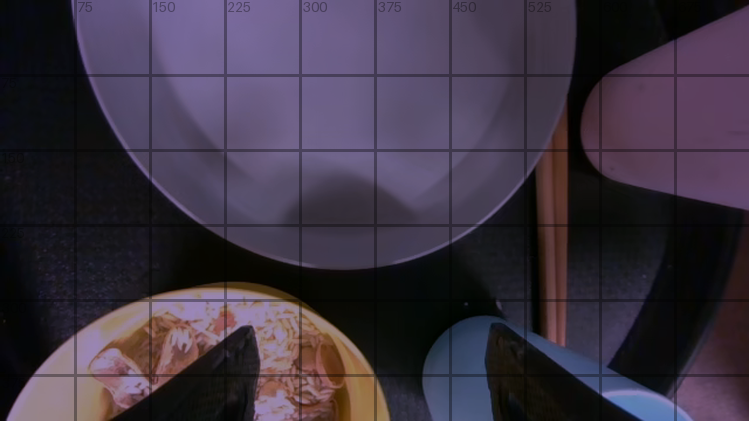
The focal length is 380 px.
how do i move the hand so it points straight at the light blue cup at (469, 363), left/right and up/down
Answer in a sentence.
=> Move 39 millimeters right and 49 millimeters down to align with the light blue cup at (469, 363).
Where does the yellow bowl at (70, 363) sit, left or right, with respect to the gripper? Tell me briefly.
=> Left for the yellow bowl at (70, 363).
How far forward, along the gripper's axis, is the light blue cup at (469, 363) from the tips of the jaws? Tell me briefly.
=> 39 millimeters along the approach axis.
